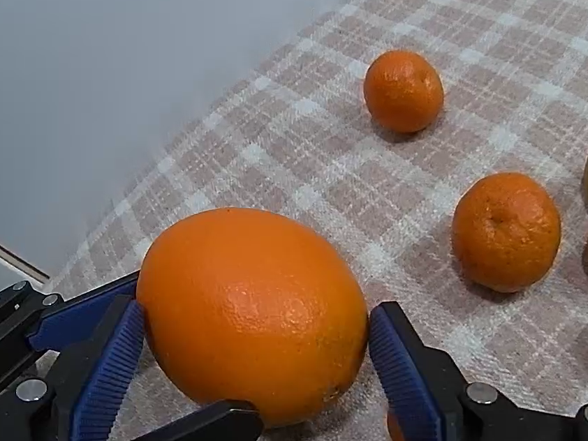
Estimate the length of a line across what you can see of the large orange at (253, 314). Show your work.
True size ≈ 6.7 cm
Opposite edges: (139, 272), (365, 355)
Size in the image = √((365 - 139)² + (355 - 272)²) = 241 px
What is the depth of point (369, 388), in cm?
13.3
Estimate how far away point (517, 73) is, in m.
0.173
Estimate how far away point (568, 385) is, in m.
0.097
